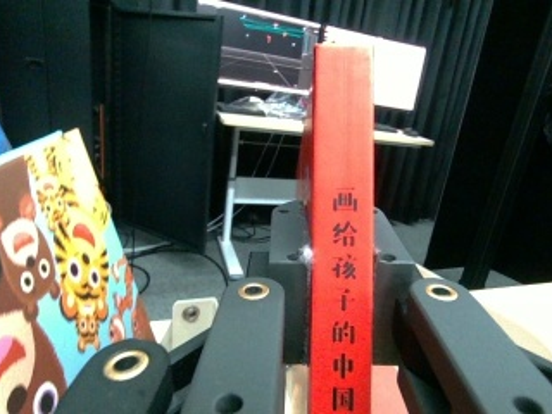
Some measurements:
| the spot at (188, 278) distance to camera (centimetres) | 178.6 |
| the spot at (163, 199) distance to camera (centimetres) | 181.8 |
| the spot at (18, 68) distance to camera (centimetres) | 113.8 |
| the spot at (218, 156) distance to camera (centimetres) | 208.8 |
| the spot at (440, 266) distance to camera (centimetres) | 173.8 |
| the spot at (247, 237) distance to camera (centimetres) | 227.8 |
